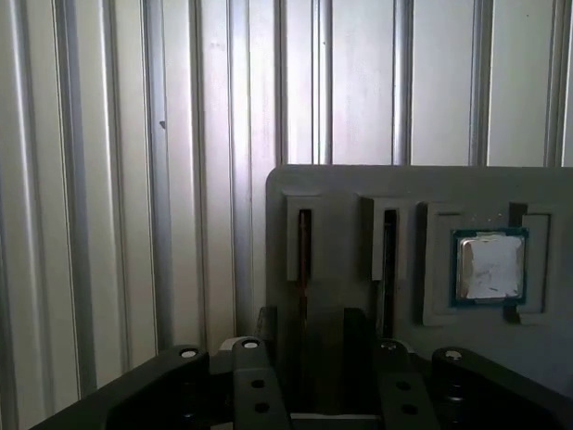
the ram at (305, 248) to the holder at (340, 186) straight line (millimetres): 35
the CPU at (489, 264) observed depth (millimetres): 167
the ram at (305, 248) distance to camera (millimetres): 156
